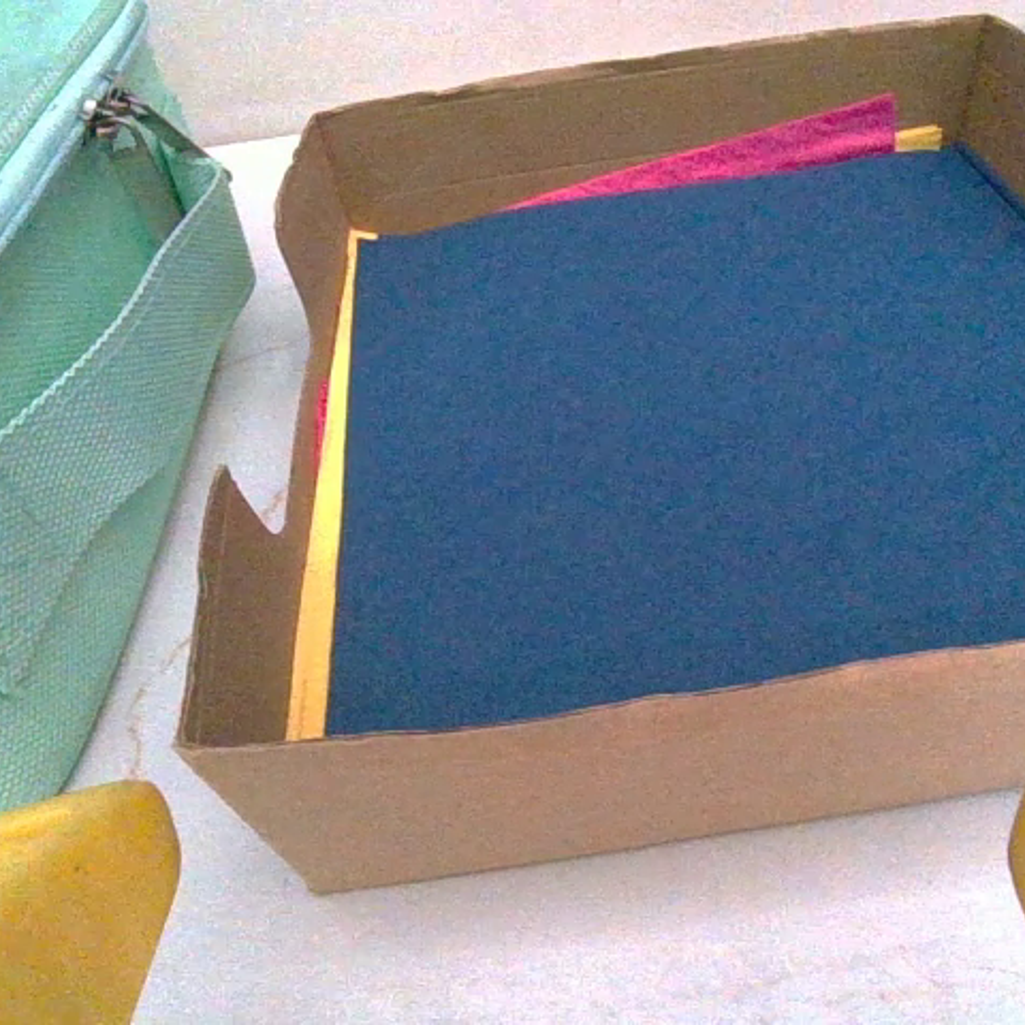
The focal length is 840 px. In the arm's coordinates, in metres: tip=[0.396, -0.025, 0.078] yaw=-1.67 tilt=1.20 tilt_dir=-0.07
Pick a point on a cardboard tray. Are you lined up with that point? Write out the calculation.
Cardboard tray: pixel (596, 791)
Spot straight below the gripper: (617, 981)
Gap right in the image ≈ -0.001 m
Gap up in the image ≈ 0.018 m
Image right, in the arm's axes = (cos(yaw), sin(yaw)) = (cos(-1.67), sin(-1.67)) = (-0.099, -0.995)
Image up, in the arm's axes = (-sin(yaw), cos(yaw)) = (0.995, -0.099)
Move = gap right × image right + gap up × image up = -0.001 × (-0.099, -0.995) + 0.018 × (0.995, -0.099) = (0.018, -0.001) m
Goal = tip + move = (0.396, -0.025) + (0.018, -0.001) = (0.414, -0.026) m
Length of the move = √(0.018² + (-0.001)²) = 0.018 m
Lined up (within 0.02 m)? 0.018 < 0.02, so yes
